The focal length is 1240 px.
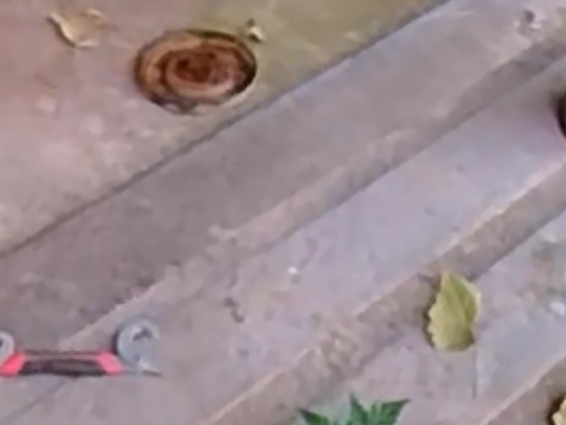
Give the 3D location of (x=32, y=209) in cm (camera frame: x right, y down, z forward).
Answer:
(-23.7, -0.3, 117.8)

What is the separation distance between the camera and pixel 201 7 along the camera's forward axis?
1395mm

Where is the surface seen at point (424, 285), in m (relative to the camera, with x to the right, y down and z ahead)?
(0.128, 0.066, 1.126)

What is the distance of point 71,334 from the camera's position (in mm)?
1075

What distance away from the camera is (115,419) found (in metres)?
1.018

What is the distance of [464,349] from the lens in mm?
1076

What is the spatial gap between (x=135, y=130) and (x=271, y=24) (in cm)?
22.5

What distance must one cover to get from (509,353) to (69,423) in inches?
15.02

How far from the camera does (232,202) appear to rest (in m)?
1.188

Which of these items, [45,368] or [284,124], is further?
[284,124]

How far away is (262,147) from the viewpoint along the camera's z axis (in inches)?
48.56

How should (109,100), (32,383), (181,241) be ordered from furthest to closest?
1. (109,100)
2. (181,241)
3. (32,383)

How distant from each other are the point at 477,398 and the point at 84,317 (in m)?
0.349

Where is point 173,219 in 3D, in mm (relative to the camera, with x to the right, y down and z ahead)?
(-103, 7, 1168)

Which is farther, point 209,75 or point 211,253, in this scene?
point 209,75

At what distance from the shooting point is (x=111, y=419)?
1.019 m

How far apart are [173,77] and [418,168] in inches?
11.13

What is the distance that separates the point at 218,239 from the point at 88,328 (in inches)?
5.83

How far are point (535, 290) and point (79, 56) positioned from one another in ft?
1.775

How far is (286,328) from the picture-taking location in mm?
1097

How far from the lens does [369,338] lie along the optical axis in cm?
109.4

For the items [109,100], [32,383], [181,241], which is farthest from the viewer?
[109,100]
